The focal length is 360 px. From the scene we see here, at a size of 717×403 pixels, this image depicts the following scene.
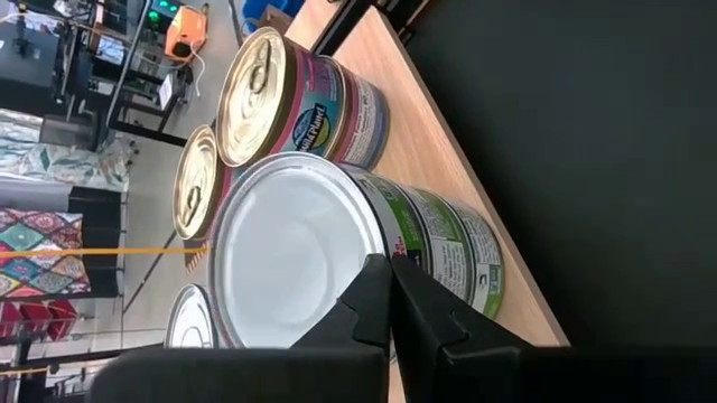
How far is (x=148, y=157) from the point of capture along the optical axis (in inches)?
170.34

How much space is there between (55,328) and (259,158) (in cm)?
515.9

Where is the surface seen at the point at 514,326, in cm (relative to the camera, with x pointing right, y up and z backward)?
(7.1, -5.7, -16.8)

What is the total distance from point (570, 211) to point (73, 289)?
534.3 cm

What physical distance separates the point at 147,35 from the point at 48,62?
90.9 centimetres

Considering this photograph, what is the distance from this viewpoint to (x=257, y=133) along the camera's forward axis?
207 mm

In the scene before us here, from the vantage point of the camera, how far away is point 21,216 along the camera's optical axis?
4.200 metres

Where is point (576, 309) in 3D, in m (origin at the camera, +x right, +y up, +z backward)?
(0.112, -0.055, -0.188)

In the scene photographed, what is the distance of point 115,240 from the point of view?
4629 mm

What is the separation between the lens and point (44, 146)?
15.065 ft

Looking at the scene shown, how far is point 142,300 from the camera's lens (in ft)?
12.135

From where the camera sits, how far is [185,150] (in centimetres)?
29.7

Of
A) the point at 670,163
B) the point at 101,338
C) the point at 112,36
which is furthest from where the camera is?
the point at 101,338

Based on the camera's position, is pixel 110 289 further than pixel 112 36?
Yes

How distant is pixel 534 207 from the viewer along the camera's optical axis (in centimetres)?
21.1

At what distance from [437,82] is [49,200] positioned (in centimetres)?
571.5

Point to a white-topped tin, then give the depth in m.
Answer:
(294, 252), 0.139 m
